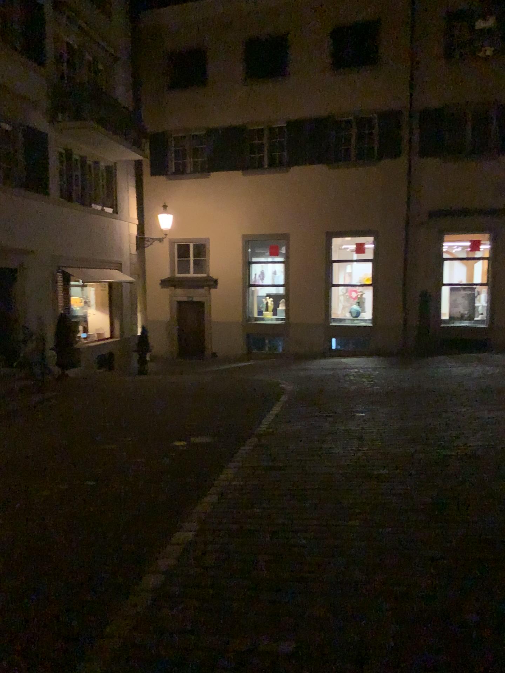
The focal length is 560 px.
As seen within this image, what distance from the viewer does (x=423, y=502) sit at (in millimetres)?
4262

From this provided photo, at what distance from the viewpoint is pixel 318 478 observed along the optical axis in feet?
16.3

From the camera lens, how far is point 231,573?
10.8 feet

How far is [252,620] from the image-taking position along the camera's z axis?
278cm

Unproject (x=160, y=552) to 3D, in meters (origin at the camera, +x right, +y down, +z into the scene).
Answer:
(-0.59, 1.44, 3.61)

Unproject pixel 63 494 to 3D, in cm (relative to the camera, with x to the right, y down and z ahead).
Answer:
(-155, 136, 459)

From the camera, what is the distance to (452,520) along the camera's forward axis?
12.8ft

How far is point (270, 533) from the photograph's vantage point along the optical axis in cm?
384

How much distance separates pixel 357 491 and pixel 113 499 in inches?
78.7

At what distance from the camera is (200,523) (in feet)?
13.4

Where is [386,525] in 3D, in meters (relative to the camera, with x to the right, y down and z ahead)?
(0.94, 1.37, 3.88)

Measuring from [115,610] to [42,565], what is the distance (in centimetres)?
79

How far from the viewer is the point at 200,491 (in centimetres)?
477

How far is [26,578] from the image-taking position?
3.23m
